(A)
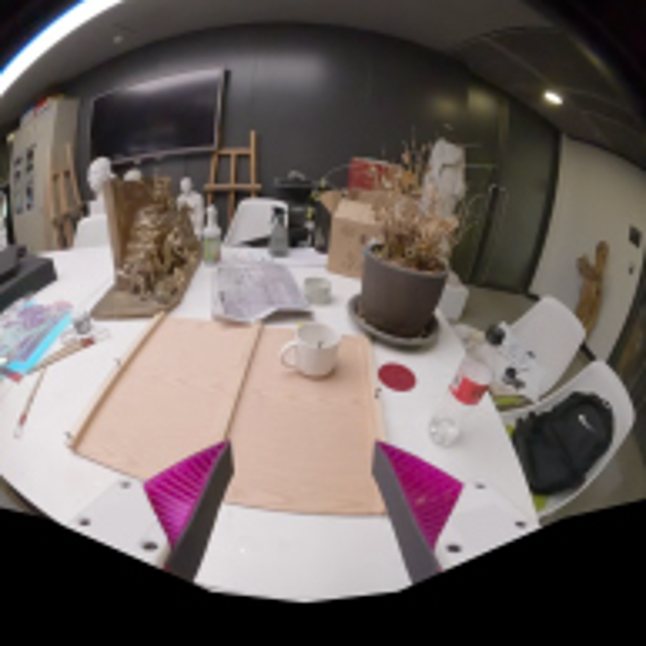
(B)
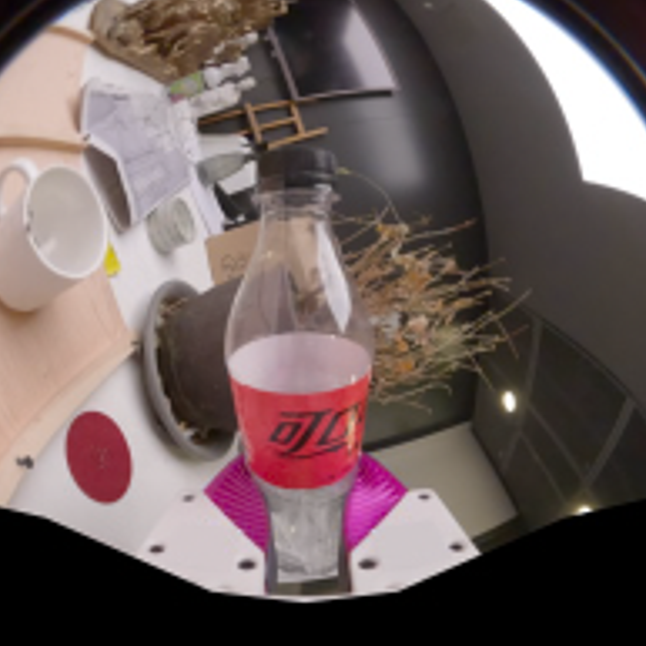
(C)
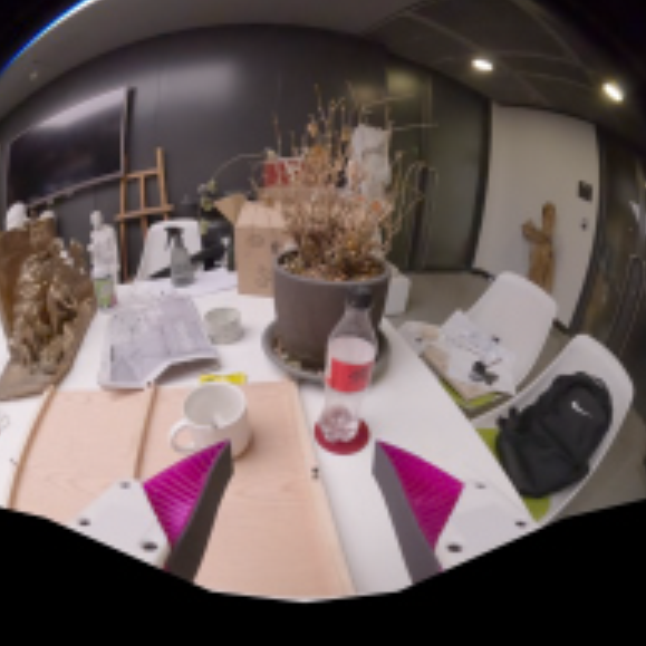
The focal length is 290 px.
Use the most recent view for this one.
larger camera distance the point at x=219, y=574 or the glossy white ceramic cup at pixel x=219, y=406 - The glossy white ceramic cup at pixel x=219, y=406.
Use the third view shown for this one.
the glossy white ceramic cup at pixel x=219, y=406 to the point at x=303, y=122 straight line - 253.2 cm.
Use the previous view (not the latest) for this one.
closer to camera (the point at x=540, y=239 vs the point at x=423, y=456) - The point at x=540, y=239.
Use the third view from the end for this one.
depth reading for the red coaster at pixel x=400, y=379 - 62.5 cm.
